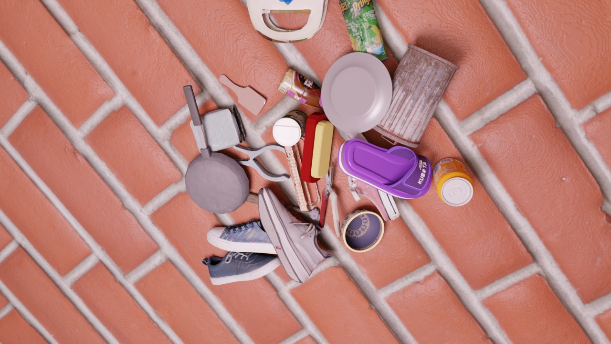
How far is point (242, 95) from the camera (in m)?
1.103
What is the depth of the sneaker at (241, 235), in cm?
119.1
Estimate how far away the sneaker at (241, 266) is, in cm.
122.2
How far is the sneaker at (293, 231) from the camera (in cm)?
113.1
